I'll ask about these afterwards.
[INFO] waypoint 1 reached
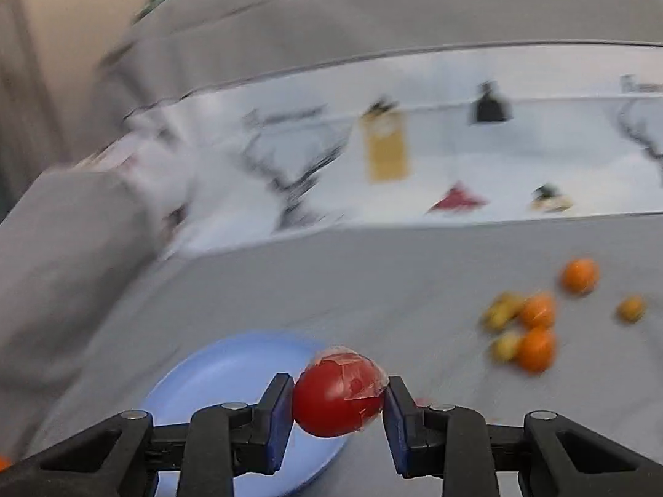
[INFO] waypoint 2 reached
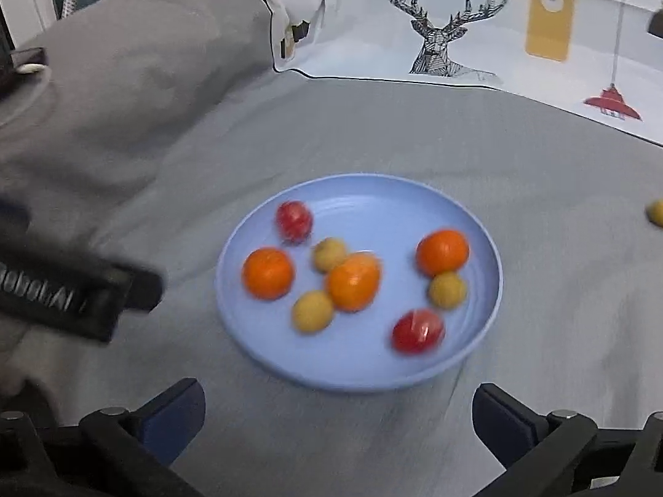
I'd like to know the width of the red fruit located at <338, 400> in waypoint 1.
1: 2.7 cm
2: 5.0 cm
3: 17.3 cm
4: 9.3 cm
1
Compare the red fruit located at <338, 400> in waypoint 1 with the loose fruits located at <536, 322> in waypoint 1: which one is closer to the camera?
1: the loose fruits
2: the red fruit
2
